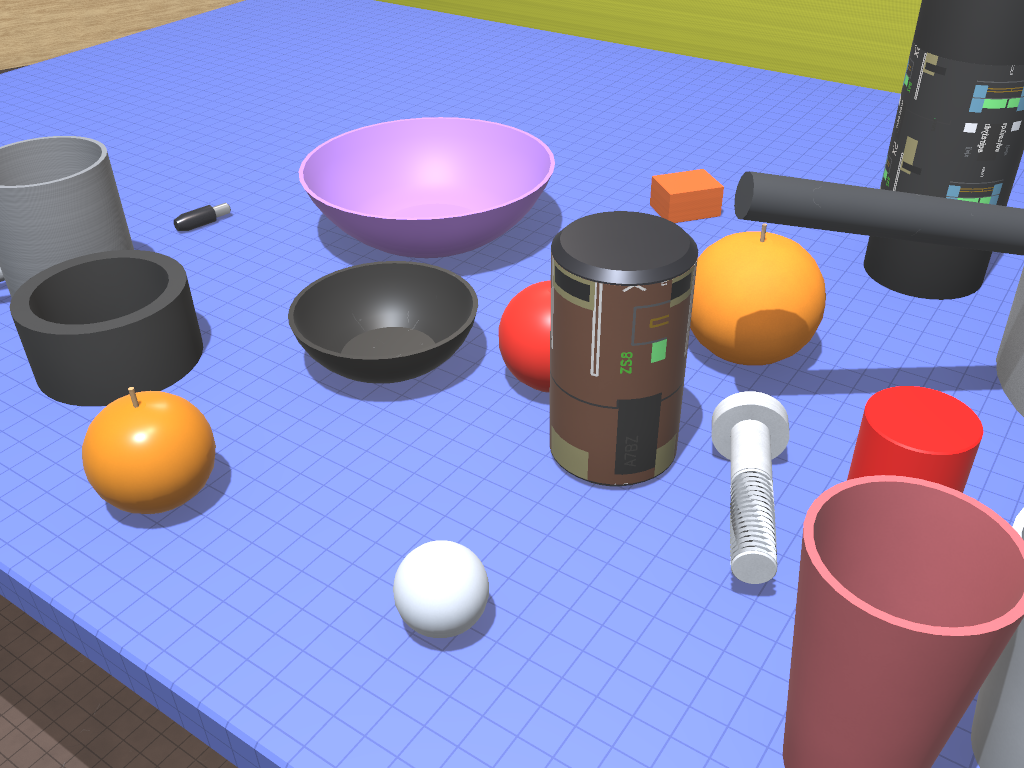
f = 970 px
physical length of the can at pixel [619, 344]	13.2 centimeters.
further back: the block at pixel [686, 196] or the ball	The block.
the block at pixel [686, 196] longest dimension	5.3 centimeters.
grip width for the block at pixel [686, 196]	3.8 centimeters.
the can at pixel [619, 344] camera depth	42.7 centimeters.
Euclidean the block at pixel [686, 196]–the bowl at pixel [384, 319]	25.1 centimeters.
the can at pixel [619, 344] aperture needed	6.3 centimeters.
